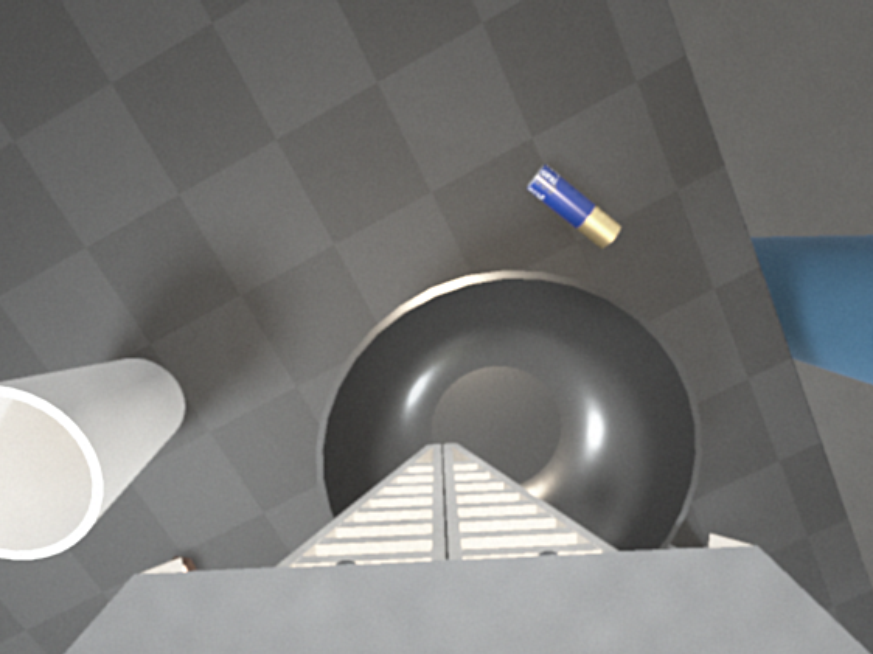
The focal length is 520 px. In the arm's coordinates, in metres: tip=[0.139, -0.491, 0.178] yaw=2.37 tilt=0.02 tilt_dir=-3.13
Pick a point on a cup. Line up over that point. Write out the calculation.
Cup: pixel (39, 463)
Spot straight below the gripper: (436, 373)
Offset right in the picture ~ -0.189 m
Offset up in the picture ~ -0.024 m
Picture right, in the arm's axes = (cos(yaw), sin(yaw)) = (cos(2.37), sin(2.37)) = (-0.717, 0.697)
Picture up, in the arm's axes = (-sin(yaw), cos(yaw)) = (-0.697, -0.717)
Move = offset right * picture right + offset up * picture up = -0.189 * (-0.717, 0.697) + (-0.024) * (-0.697, -0.717) = (0.152, -0.115) m
Goal = tip + move = (0.139, -0.491) + (0.152, -0.115) = (0.291, -0.606) m
Length of the move = sqrt(0.152**2 + (-0.115)**2) = 0.191 m
Lined up to begin with (within 0.02 m)? 0.191 >= 0.02, so no
